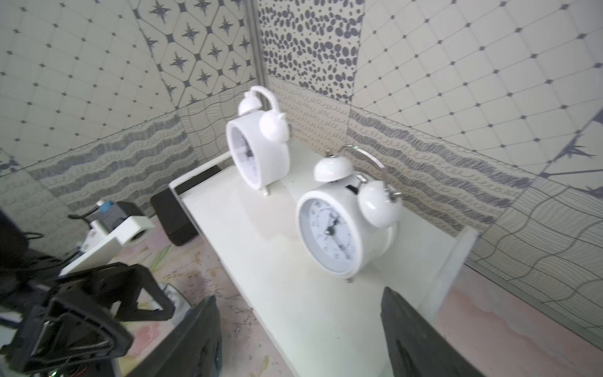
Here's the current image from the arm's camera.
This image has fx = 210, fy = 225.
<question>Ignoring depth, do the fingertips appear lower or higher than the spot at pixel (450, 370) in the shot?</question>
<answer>higher</answer>
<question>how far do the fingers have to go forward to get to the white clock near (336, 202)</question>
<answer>approx. 74 millimetres</answer>
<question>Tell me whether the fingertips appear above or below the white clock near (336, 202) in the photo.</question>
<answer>below</answer>
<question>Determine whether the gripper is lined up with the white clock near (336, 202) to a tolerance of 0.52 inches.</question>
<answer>nope</answer>
